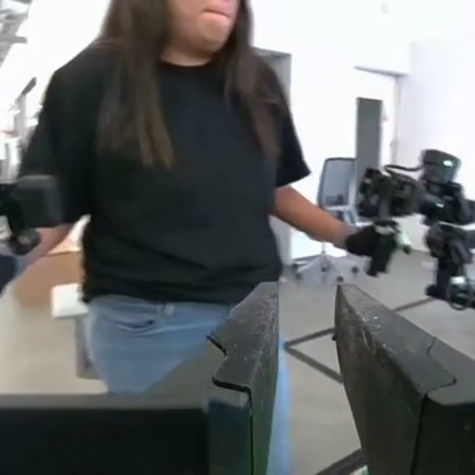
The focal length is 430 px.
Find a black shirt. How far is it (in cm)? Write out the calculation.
Pixel: (180, 246)
Edge pixels: (21, 164), (274, 199)
Size in pixels = √((274 − 21)² + (199 − 164)²) = 255 px
Physical size ≈ 41.4 cm
Depth = focal length × physical size / size in pixels = 430 × 41.4 / 255 = 69.8 cm
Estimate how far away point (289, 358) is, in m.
2.571
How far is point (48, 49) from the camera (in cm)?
415.0
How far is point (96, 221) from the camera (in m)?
0.703
